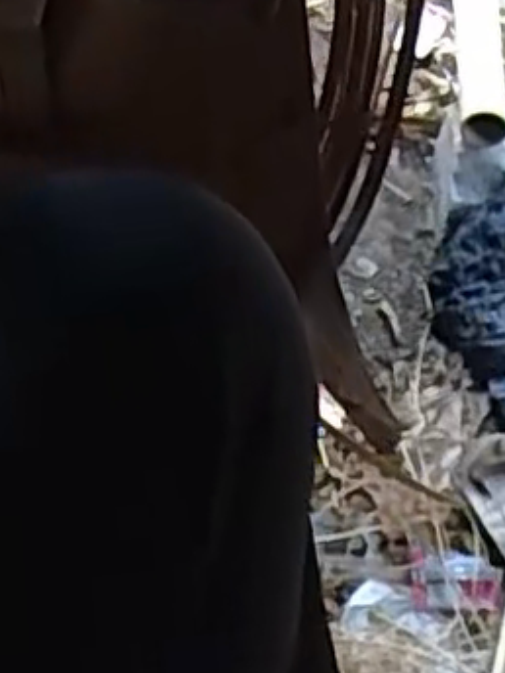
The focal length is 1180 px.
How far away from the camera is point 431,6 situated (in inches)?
64.89

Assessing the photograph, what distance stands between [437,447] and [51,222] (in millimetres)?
982

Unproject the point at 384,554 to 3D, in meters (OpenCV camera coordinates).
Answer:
(0.137, 0.224, 1.275)

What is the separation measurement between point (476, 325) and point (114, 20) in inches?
36.82

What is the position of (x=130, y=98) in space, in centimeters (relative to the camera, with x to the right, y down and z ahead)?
(-5.4, -10.5, 51.2)

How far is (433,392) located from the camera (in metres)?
1.370

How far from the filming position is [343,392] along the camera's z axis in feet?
2.189

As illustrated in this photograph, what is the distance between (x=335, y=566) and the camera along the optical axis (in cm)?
127.4

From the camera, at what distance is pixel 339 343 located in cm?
67.5

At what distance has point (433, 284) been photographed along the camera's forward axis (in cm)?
140.7

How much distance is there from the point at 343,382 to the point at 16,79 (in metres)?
0.262

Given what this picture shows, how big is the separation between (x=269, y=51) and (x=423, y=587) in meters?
0.843

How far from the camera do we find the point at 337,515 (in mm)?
1299

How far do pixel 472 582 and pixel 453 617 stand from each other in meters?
0.043

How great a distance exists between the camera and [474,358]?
1366 mm

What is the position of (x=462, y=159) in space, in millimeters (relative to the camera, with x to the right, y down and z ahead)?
(256, -216, 1426)

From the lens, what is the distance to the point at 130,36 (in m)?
0.504
